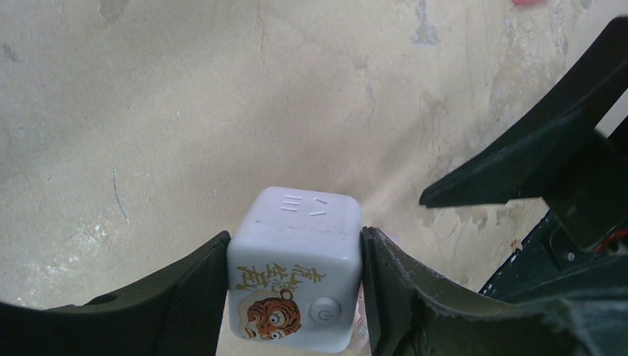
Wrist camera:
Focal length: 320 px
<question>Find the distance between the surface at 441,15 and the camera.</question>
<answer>29.7 cm</answer>
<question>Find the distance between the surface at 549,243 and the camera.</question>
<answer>35.6 cm</answer>
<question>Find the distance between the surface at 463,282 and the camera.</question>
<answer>31.8 cm</answer>
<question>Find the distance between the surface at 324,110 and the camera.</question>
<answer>25.4 cm</answer>
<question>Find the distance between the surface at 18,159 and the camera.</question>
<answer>18.1 cm</answer>
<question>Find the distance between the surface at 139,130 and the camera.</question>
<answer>20.4 cm</answer>
